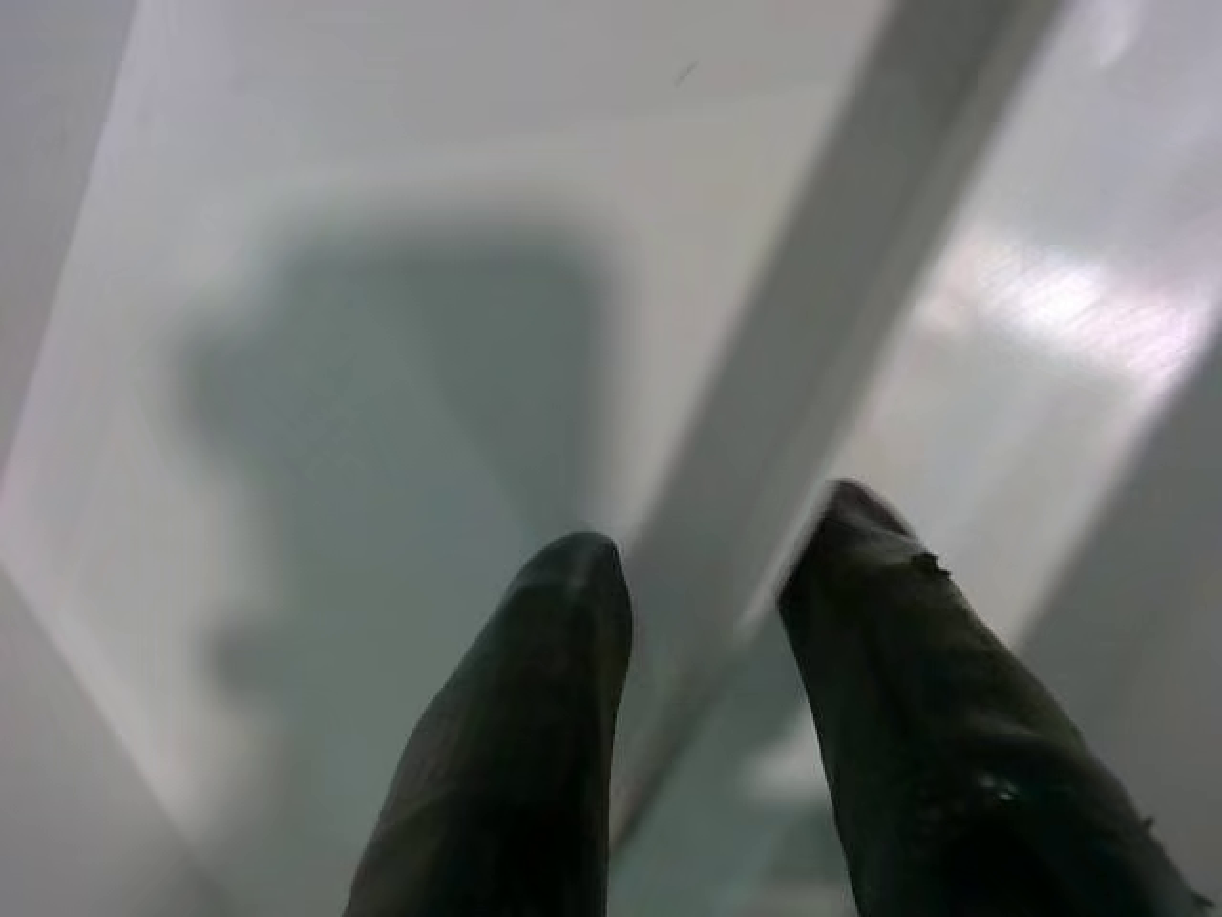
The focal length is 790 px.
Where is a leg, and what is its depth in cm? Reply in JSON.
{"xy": [913, 677], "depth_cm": 6.5}
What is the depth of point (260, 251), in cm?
14.9
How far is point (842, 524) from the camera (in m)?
0.088
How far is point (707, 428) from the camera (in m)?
0.109
